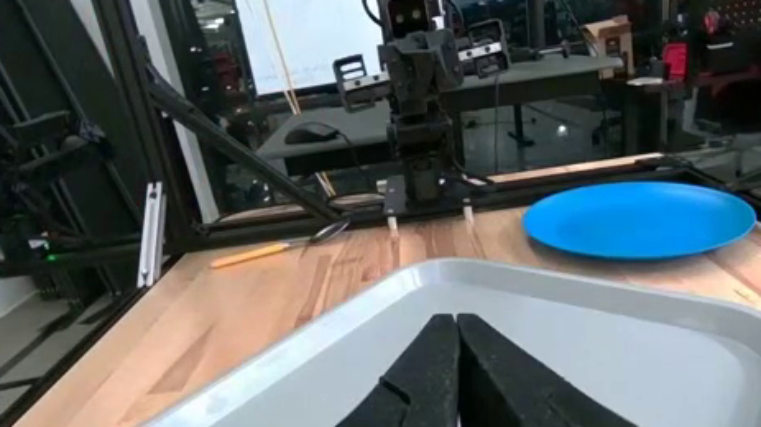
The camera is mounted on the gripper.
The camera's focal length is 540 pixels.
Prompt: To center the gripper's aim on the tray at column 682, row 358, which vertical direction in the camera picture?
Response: Down

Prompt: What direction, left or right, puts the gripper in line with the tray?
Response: Right

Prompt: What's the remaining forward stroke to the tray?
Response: 23.1 centimetres

